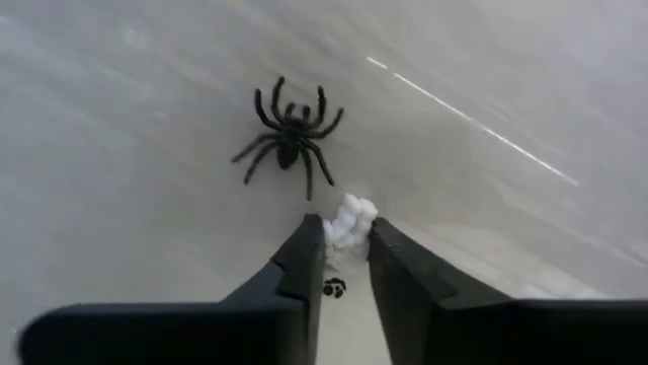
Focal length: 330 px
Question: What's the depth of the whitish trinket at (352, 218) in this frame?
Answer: 4 inches

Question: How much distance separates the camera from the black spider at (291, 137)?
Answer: 4 inches

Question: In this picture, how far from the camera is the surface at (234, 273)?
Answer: 4 inches

